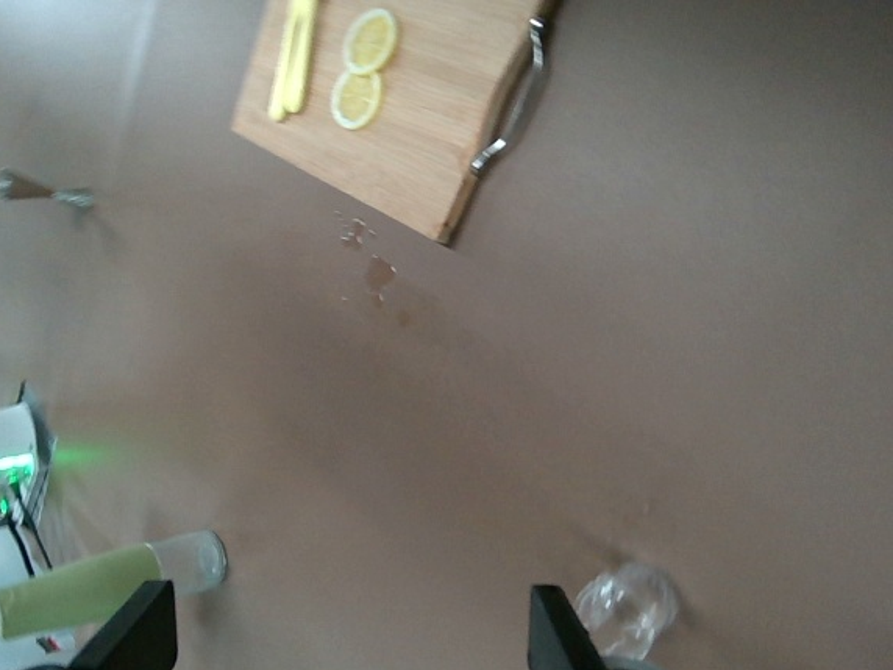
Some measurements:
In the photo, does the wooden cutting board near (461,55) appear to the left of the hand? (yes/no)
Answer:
No.
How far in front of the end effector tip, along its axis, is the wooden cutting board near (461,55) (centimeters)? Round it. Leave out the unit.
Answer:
35
